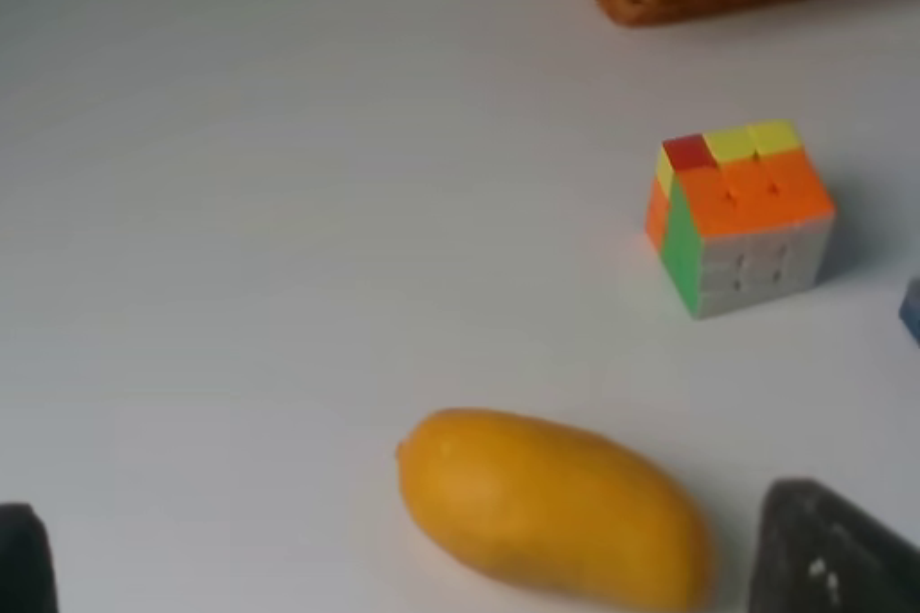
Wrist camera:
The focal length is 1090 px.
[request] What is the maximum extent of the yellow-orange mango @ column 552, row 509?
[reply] 0.114 m
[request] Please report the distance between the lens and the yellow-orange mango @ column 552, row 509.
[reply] 0.377 m
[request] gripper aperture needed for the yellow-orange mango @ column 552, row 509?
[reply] 0.057 m
